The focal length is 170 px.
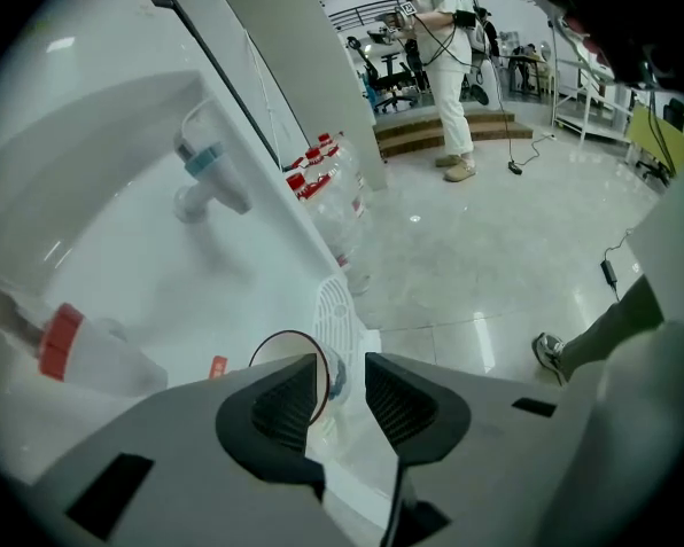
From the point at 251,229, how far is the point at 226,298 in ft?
0.26

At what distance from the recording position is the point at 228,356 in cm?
12.8

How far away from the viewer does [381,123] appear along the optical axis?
6.072 ft

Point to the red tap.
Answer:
(61, 340)

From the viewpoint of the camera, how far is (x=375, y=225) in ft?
3.47

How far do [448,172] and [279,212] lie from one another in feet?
4.50

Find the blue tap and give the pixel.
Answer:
[208,169]

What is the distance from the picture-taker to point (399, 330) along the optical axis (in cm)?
64.3

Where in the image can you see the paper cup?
(285, 350)

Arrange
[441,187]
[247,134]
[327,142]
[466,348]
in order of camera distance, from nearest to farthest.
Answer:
[247,134], [466,348], [327,142], [441,187]

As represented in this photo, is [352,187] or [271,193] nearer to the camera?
[271,193]

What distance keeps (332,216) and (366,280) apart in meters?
0.37

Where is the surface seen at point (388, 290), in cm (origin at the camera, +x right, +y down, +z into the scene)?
(20.9, 7.8, 76.6)

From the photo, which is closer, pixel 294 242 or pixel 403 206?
pixel 294 242

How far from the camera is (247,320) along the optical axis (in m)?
0.16

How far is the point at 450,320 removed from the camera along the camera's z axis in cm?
58.4

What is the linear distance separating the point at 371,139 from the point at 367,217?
0.58 meters

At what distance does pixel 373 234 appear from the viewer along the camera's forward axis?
101.8 centimetres

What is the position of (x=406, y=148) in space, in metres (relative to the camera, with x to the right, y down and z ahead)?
(0.707, -1.351, 1.570)

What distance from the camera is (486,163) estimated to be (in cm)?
103.2
